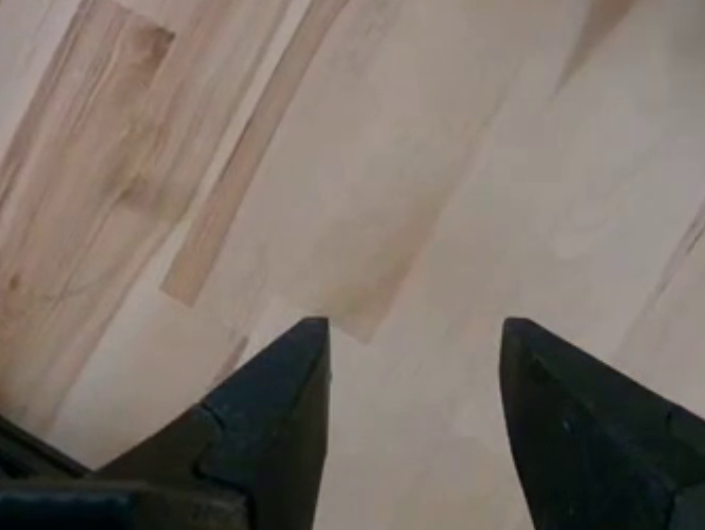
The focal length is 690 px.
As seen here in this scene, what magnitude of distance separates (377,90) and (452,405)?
132 mm

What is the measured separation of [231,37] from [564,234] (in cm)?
15.8

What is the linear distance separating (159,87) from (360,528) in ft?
0.665

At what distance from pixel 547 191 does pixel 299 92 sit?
108mm

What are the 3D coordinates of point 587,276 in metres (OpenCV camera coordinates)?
(0.094, 0.004, 0.274)

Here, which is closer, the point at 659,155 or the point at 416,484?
the point at 659,155

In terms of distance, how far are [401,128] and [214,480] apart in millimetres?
231

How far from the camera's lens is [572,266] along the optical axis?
274mm

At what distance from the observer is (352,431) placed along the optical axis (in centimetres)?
28.8

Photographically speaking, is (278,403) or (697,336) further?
(697,336)

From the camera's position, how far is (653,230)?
270 millimetres

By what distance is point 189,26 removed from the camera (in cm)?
28.2

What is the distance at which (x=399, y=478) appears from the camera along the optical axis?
0.288 m

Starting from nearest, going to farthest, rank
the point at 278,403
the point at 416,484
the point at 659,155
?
1. the point at 278,403
2. the point at 659,155
3. the point at 416,484

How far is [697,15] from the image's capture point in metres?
0.262

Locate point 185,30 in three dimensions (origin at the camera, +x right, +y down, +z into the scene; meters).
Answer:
(-0.070, -0.098, 0.283)

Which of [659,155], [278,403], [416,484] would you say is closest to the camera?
[278,403]

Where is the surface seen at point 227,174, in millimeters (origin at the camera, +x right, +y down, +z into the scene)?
(-52, -38, 286)

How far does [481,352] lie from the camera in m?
0.281

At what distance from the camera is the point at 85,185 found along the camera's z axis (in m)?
0.292

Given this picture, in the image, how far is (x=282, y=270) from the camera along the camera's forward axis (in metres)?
0.286

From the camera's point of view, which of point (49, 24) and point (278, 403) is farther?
point (49, 24)

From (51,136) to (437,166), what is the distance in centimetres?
16.4
